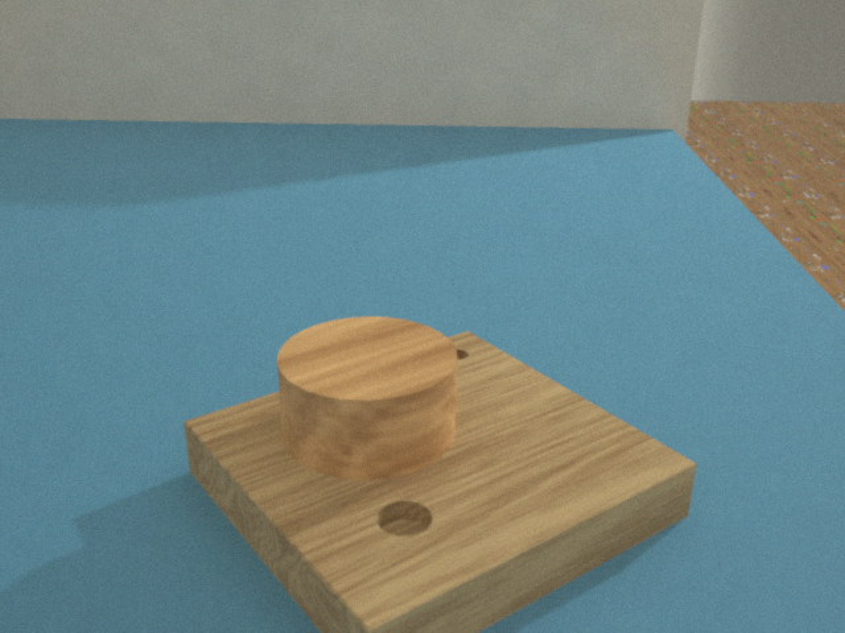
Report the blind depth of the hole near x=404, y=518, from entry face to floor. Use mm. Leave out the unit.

6

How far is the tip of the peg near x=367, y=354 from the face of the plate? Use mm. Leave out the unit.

26

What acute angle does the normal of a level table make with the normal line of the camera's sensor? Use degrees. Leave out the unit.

65

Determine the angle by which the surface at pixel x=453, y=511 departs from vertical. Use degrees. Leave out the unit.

90

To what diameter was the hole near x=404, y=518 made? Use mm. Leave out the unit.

15

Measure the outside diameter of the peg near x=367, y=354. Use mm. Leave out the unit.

54

